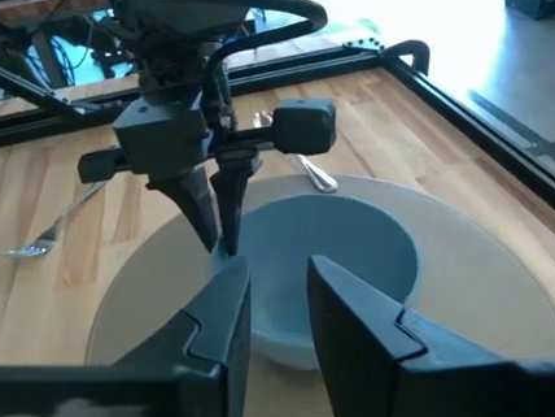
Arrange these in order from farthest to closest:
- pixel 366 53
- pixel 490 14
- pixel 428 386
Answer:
pixel 490 14 → pixel 366 53 → pixel 428 386

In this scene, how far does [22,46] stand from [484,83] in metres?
2.253

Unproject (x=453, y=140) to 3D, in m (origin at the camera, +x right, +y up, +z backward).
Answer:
(0.212, 0.082, -0.528)

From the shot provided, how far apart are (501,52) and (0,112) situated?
9.161 feet

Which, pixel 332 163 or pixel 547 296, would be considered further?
pixel 332 163

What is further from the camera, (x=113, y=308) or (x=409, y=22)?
(x=409, y=22)

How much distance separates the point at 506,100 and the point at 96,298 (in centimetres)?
235.0

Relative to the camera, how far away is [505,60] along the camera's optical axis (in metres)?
2.564

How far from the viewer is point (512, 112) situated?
2.125 m

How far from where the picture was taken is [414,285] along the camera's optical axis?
278 mm

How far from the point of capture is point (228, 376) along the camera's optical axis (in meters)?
0.062

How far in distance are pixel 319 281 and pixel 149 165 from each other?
0.175 meters

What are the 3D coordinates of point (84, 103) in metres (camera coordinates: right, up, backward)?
(-0.298, 0.163, -0.630)

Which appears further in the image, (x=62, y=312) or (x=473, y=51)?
(x=473, y=51)

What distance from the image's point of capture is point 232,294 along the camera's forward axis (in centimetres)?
8.1

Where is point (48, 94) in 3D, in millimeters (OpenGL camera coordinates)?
(-339, 169, -597)

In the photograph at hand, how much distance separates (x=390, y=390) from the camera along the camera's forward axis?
6.4cm

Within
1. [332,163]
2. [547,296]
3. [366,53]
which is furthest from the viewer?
[366,53]

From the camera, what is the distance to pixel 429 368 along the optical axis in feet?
0.190

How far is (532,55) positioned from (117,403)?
3.112 meters

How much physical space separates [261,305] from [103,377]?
0.318 meters

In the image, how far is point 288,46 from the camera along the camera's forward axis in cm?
77.7

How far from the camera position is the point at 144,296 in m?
0.378
